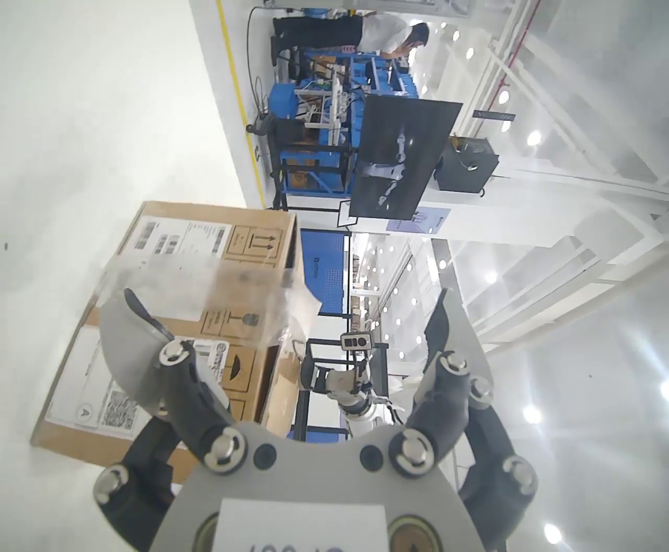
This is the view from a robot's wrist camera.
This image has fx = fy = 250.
**Question:** Find the depth of the surface at x=579, y=301. [centimetres] A rough figure will do.
**Answer:** roughly 475 cm

**Question:** how far apart the surface at x=508, y=250 and the surface at x=523, y=289
[centimetres] A rough figure will do.
**Answer:** roughly 86 cm

**Question:** From where this photo was taken, how far away is the surface at x=530, y=103 in centimetres? A rough figure will do.
**Answer:** roughly 454 cm

**Question:** Which one is closer up, the surface at x=341, y=150 or the surface at x=523, y=289?
**Answer:** the surface at x=341, y=150

